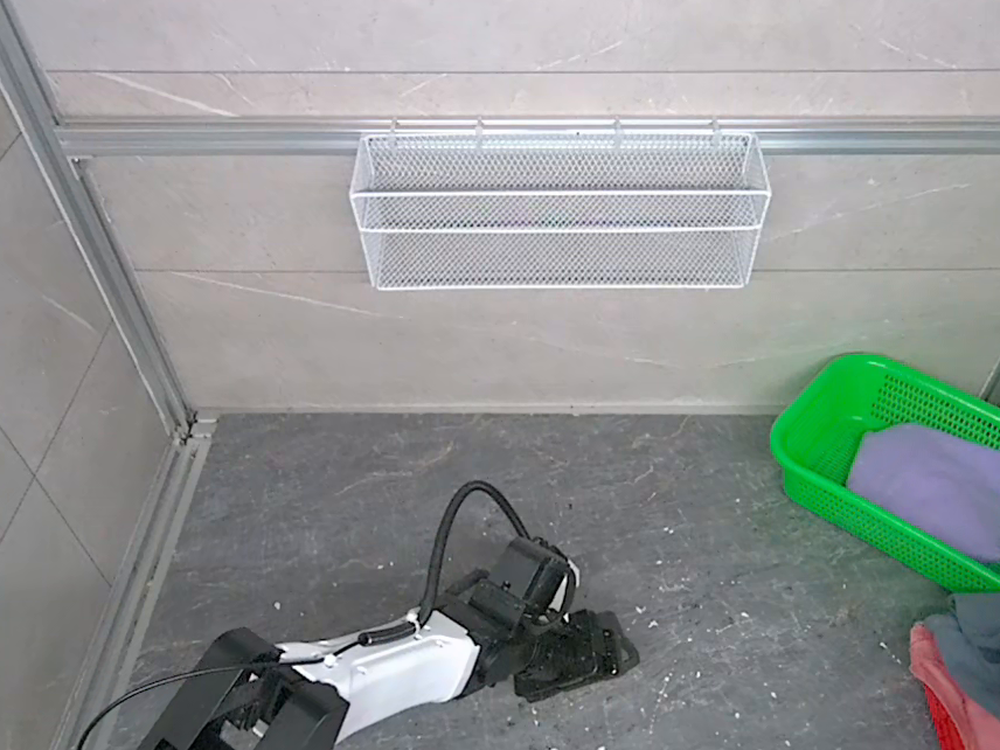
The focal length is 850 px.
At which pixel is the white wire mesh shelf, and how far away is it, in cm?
(422, 202), 92.0 cm
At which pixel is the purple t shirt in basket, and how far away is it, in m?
(949, 493), 1.107 m
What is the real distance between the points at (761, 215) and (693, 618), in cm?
46.2
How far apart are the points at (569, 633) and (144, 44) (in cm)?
73.9
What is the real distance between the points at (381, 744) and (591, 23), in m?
0.776
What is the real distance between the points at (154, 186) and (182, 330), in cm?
21.8
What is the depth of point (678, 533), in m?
1.095
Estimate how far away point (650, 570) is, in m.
1.060
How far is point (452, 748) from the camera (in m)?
0.917
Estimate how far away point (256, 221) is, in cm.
102.6
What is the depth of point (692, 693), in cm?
95.3
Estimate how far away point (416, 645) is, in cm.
61.7
